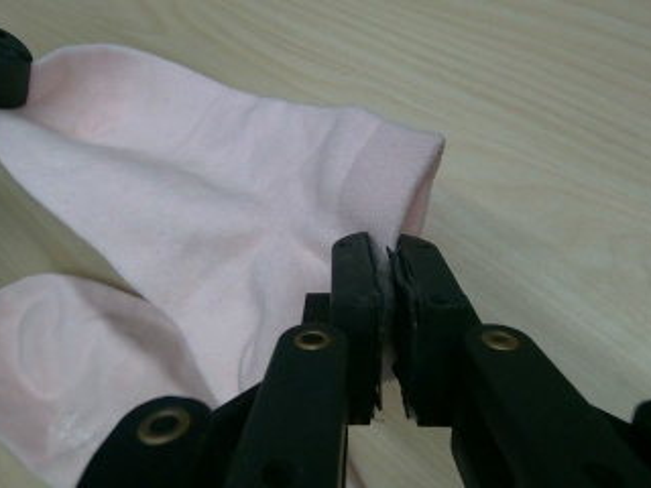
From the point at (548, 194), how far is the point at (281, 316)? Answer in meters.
0.131

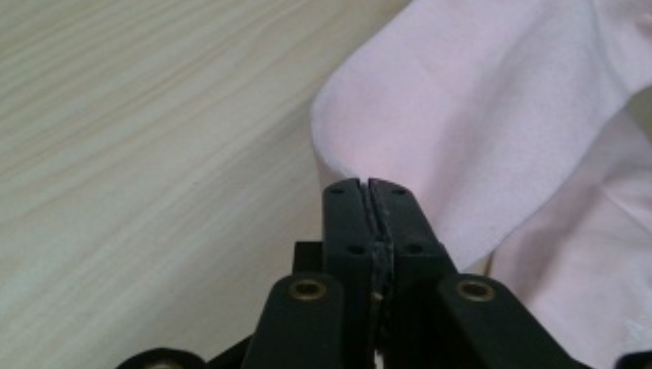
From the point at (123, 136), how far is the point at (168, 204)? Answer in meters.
0.036

